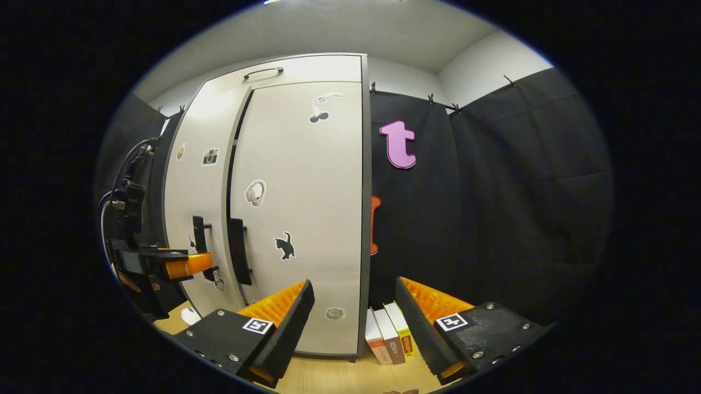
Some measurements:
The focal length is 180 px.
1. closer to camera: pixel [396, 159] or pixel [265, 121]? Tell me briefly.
Between pixel [396, 159] and pixel [265, 121], the one that comes first in depth is pixel [265, 121].
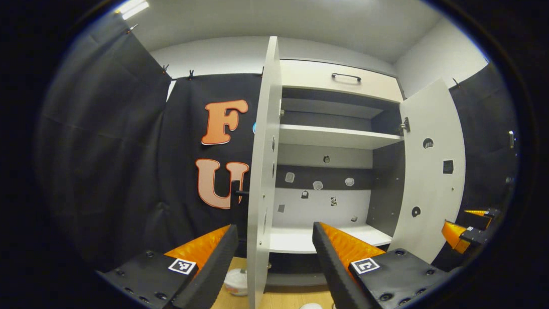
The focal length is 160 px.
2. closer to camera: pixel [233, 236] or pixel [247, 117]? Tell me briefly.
Between pixel [233, 236] and pixel [247, 117], the one that comes first in depth is pixel [233, 236].
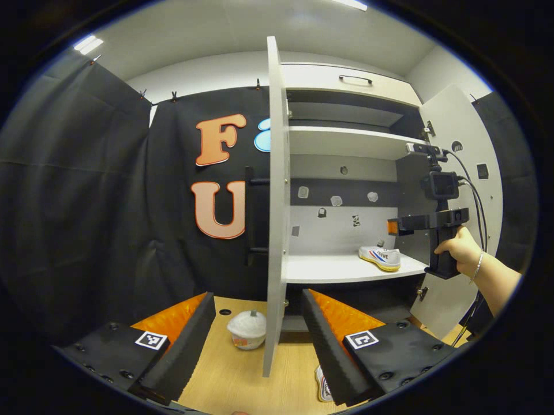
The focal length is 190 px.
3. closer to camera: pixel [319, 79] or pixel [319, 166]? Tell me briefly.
Between pixel [319, 79] and pixel [319, 166], the one that comes first in depth is pixel [319, 79].
